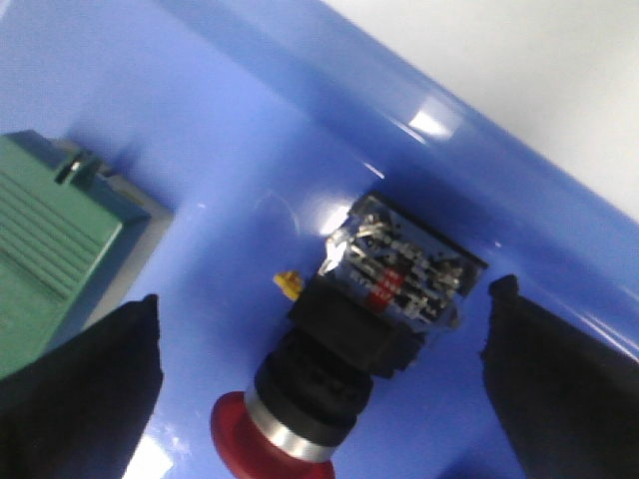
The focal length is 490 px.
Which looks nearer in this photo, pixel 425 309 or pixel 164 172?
pixel 425 309

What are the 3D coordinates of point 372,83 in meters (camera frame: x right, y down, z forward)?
(0.013, -0.033, 0.119)

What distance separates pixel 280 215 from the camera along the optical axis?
151mm

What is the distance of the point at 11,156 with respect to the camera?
0.131 metres

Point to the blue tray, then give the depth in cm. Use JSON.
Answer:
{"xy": [210, 110], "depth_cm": 15.2}

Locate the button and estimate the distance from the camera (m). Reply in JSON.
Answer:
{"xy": [333, 364], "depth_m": 0.123}

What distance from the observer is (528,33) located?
0.140 meters

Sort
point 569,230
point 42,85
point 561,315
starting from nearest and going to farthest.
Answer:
point 569,230
point 561,315
point 42,85

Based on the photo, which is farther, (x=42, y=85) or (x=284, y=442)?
(x=42, y=85)

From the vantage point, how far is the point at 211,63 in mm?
152

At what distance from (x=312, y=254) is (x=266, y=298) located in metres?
0.021

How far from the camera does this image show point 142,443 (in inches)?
6.50

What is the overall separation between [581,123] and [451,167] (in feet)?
0.161

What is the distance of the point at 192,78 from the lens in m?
0.153

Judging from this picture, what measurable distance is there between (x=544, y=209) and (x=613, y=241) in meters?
0.017

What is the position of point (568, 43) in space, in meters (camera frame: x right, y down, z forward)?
(0.070, -0.049, 0.139)

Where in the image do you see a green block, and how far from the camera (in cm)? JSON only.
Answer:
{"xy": [44, 240], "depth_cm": 13.1}

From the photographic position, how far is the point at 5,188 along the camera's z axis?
13.2 cm

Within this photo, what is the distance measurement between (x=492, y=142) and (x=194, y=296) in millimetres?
101

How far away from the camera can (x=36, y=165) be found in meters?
0.130
